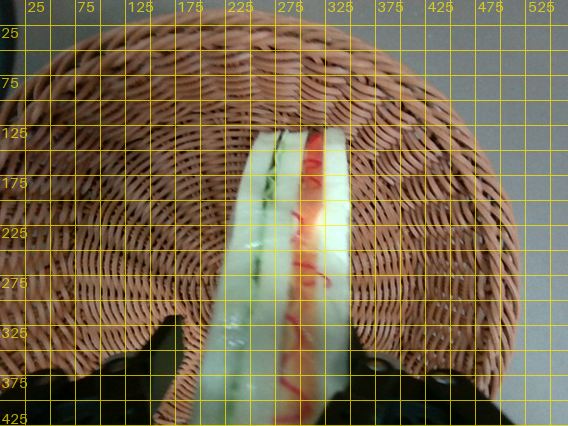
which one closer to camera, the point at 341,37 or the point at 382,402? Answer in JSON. {"answer": "point at 382,402"}
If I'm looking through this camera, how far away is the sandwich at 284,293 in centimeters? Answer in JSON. {"answer_cm": 13.2}
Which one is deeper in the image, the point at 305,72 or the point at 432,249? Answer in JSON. {"answer": "point at 432,249"}
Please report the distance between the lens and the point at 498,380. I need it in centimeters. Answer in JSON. {"answer_cm": 18.4}
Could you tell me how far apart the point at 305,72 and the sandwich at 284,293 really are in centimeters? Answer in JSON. {"answer_cm": 10.4}
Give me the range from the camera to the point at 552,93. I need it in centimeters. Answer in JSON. {"answer_cm": 21.4}
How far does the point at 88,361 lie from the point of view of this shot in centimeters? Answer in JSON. {"answer_cm": 22.1}
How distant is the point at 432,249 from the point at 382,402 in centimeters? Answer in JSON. {"answer_cm": 13.1}
